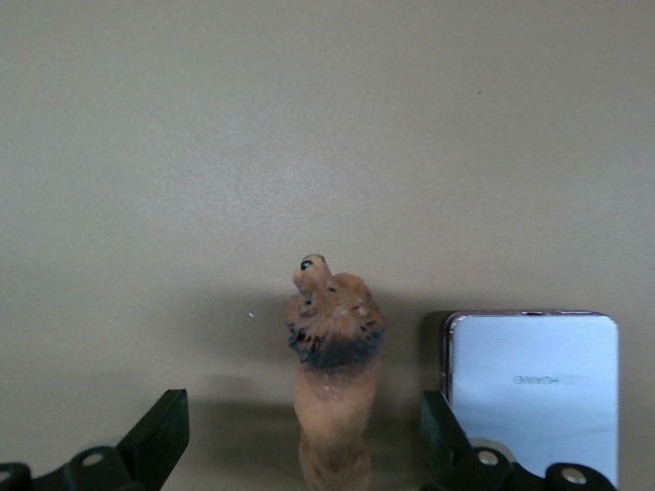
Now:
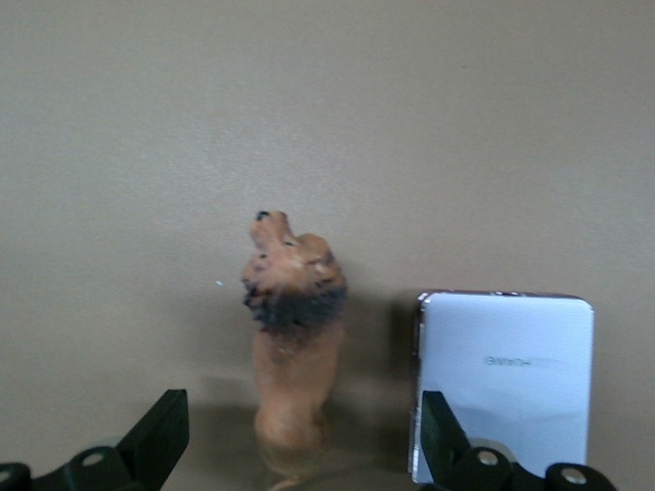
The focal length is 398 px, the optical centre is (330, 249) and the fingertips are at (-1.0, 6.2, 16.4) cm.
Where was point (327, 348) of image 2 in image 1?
[370, 383]
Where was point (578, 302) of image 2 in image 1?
[602, 318]
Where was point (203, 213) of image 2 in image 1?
[232, 247]
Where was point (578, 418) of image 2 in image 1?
[608, 432]
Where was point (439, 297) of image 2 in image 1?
[467, 320]
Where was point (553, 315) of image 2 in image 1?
[578, 333]
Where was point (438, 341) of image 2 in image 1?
[468, 363]
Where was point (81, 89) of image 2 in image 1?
[108, 133]
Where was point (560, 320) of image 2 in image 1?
[585, 338]
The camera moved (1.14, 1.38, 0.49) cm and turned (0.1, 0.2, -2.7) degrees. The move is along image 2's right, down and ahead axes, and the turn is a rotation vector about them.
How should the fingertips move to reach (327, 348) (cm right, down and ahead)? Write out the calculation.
Match in image 1: (370, 383)
Lens distortion: small
Corrected for the turn = (370, 383) rotated by (-0.1, -0.2, 2.7) degrees = (362, 385)
Disparity in y = 385 − 348 = 37 px
Pixels from centre = 385 − 249 = 136 px
Depth = (focal length × move down − pixels from centre × move ahead) ÷ disparity = (398 × 1.38 − 136 × 0.49) ÷ 37 = (549.24 − 66.64) ÷ 37 = 482.6 ÷ 37 = 13.0 cm
Right of the camera = (x − centre x) × depth ÷ focal length = (327 − 330) × 13.0 ÷ 398 = -0.1 cm
Down from the camera = (y − centre y) × depth ÷ focal length = (348 − 249) × 13.0 ÷ 398 = 3.2 cm
Offset = (right, down, depth) − fingertips = (-0.1, 3.2, 13.0) − (-1.0, 6.2, 16.4) = (0.9, -3.0, -3.4) cm
Would the fingertips close on that exact spot? no
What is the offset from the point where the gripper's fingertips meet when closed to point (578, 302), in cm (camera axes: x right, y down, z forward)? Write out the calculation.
Match in image 1: (602, 318)
Lens distortion: small
Corrected for the turn = (602, 318) rotated by (-0.1, -0.2, 2.7) degrees = (596, 331)
Disparity in y = 331 − 302 = 29 px
Pixels from centre = 331 − 249 = 82 px
Depth = (focal length × move down − pixels from centre × move ahead) ÷ disparity = (398 × 1.38 − 82 × 0.49) ÷ 29 = (549.24 − 40.18) ÷ 29 = 509.06 ÷ 29 = 17.6 cm
Right of the camera = (x − centre x) × depth ÷ focal length = (578 − 330) × 17.6 ÷ 398 = 11.0 cm
Down from the camera = (y − centre y) × depth ÷ focal length = (302 − 249) × 17.6 ÷ 398 = 2.3 cm
Offset = (right, down, depth) − fingertips = (11.0, 2.3, 17.6) − (-1.0, 6.2, 16.4) = (12.0, -3.9, 1.2) cm
Would the fingertips close on that exact spot? no
